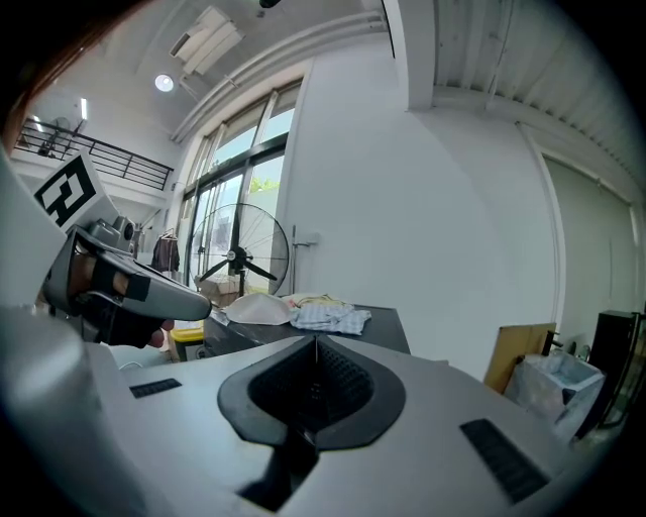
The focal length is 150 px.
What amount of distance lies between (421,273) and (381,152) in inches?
34.69

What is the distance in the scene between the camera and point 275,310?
408 mm

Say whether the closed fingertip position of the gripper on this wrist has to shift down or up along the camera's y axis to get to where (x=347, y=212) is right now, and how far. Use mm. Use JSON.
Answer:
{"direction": "up", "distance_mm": 371}

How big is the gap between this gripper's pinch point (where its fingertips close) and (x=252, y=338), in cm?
28.0

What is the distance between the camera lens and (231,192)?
2.031 metres

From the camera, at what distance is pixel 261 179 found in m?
1.789

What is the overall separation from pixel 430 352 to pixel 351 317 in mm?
790

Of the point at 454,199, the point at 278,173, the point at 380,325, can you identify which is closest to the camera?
the point at 380,325

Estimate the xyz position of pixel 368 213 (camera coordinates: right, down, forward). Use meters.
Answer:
(0.313, -0.299, 0.961)

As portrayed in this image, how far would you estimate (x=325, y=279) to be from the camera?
1.047m

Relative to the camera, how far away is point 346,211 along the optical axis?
1.019m

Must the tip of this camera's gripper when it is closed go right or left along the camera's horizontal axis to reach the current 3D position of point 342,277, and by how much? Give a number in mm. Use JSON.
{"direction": "right", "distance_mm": 149}

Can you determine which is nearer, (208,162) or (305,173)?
(305,173)

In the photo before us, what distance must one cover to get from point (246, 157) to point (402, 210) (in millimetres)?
2198

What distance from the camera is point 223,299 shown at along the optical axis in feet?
4.039

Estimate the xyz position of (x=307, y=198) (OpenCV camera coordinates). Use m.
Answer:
(-0.108, -0.472, 1.145)

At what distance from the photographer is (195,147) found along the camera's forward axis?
2767 millimetres

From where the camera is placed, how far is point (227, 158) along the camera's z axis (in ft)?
7.314

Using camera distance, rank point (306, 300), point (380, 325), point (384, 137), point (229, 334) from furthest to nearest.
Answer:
point (384, 137) → point (306, 300) → point (380, 325) → point (229, 334)

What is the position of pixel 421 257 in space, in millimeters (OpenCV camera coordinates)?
(600, -6, 824)

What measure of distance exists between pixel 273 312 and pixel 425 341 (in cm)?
93.5

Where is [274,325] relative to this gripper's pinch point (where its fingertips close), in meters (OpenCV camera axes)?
(-0.124, 0.133, 0.291)

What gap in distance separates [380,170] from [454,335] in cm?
118.9

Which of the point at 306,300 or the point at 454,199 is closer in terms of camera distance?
the point at 306,300

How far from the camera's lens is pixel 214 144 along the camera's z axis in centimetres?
254.3

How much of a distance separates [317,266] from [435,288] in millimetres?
775
